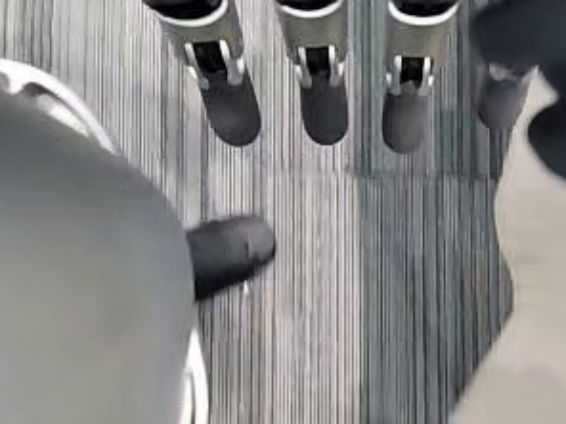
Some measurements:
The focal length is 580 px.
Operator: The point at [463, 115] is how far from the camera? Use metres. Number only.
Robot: 0.645
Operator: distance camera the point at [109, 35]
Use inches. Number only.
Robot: 24.2
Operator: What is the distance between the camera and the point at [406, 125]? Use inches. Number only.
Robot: 6.9
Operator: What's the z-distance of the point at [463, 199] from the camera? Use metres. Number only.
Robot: 0.644
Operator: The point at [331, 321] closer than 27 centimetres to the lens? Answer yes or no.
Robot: no
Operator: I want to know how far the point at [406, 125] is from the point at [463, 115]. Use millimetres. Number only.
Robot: 506
